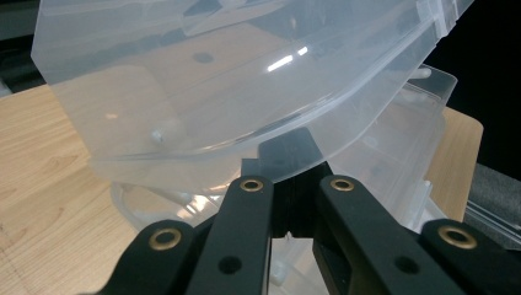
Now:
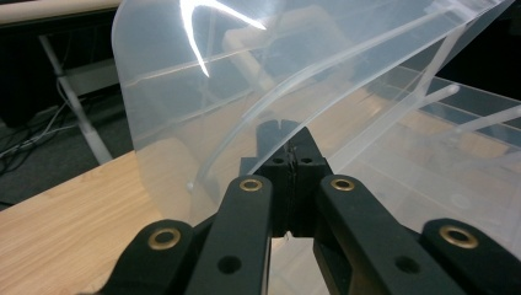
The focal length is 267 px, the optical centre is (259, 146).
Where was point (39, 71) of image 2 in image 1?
out of view
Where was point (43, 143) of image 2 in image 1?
out of view
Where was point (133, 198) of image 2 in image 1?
[40, 130]
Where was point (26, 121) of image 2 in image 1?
out of view
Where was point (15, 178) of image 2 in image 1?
out of view
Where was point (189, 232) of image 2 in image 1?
on the gripper
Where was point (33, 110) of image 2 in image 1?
out of view
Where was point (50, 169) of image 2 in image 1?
out of view
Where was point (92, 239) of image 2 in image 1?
out of view
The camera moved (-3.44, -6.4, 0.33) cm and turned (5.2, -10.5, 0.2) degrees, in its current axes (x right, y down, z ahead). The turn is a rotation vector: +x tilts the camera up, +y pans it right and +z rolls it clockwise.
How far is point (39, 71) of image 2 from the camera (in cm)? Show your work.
Same point in image 1: out of view, so can't triangulate
Depth ≈ 162.0 cm
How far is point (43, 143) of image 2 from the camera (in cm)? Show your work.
Same point in image 1: out of view, so can't triangulate
Depth ≈ 153.3 cm
